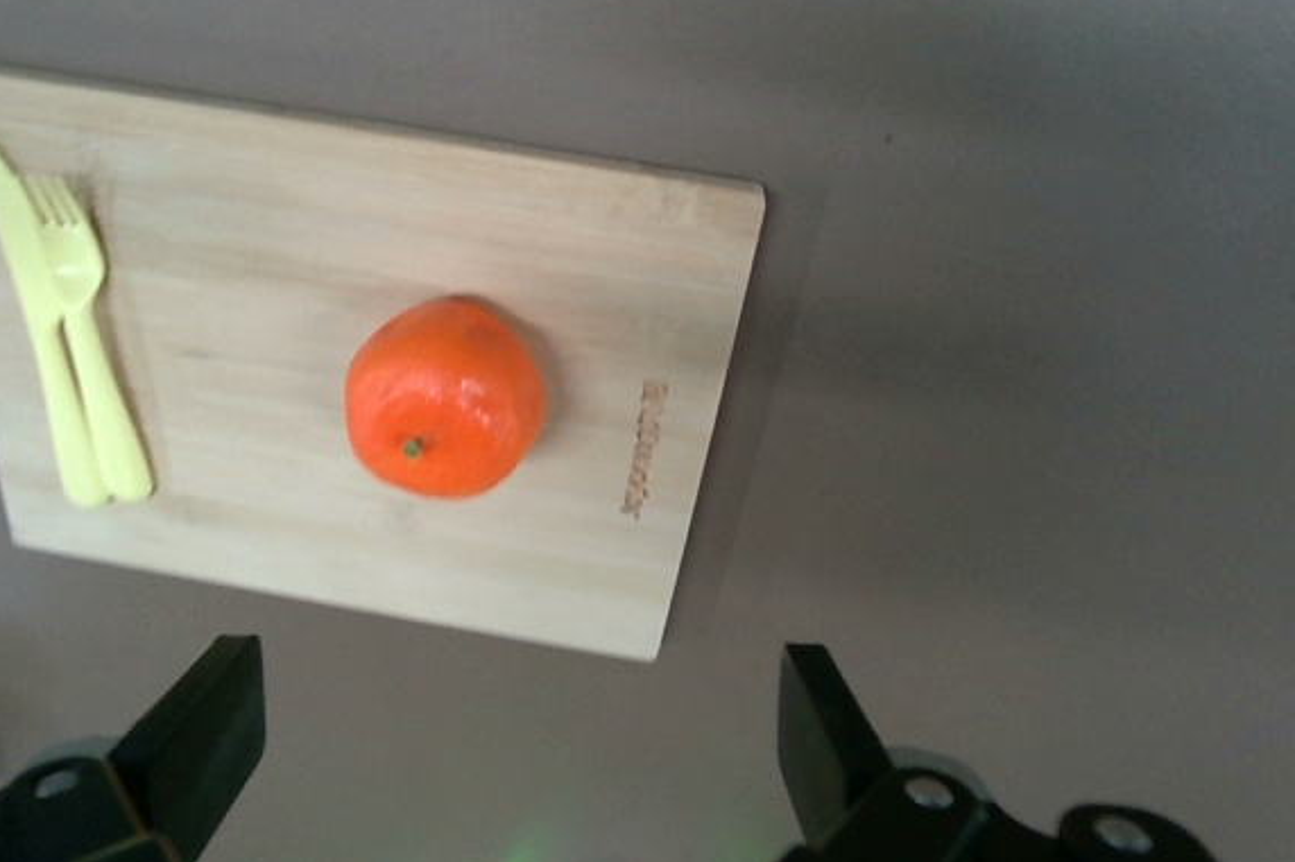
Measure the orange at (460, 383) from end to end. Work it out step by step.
True size: about 7.4 cm
Edge pixels: (372, 472), (513, 331)
Size in pixels = sqrt((513 - 372)^2 + (472 - 331)^2) = 199 px
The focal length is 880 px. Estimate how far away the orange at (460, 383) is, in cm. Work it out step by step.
Distance from the camera = focal length * true size / size in pixels = 880 * 7.4 / 199 = 32.7 cm
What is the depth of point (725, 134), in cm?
32.2
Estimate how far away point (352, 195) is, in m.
0.335
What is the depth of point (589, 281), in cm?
34.1
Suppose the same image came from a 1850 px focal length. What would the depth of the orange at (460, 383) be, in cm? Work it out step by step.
Distance from the camera = focal length * true size / size in pixels = 1850 * 7.4 / 199 = 68.8 cm
